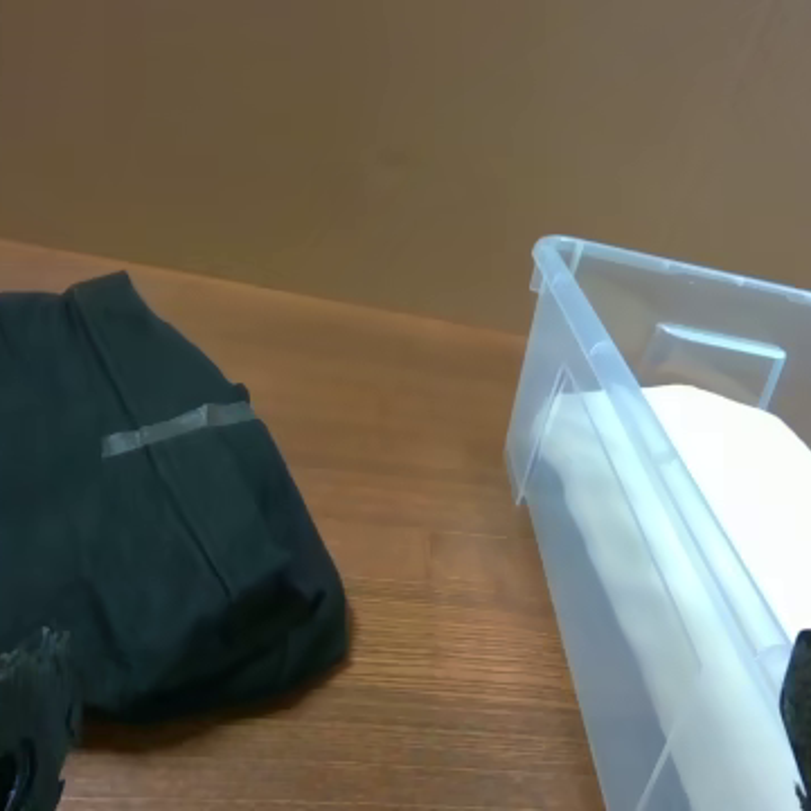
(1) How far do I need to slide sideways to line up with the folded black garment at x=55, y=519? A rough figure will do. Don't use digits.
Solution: fifteen centimetres to the left
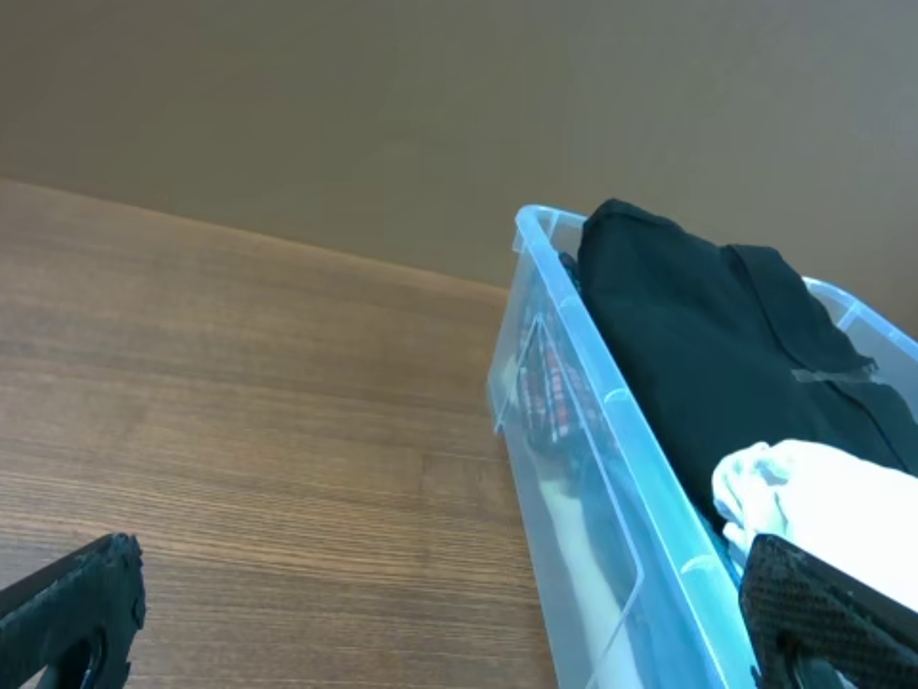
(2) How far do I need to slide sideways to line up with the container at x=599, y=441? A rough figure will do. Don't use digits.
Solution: six centimetres to the right
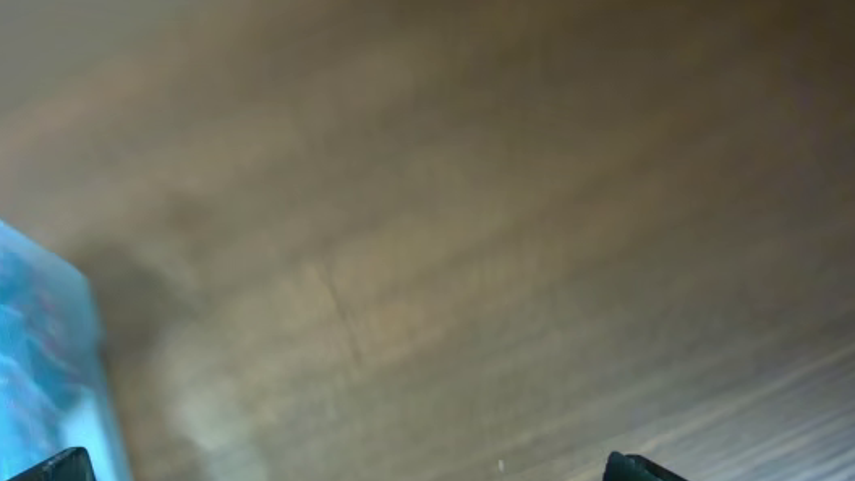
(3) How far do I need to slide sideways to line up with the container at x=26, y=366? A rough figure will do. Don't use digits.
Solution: twenty-two centimetres to the left
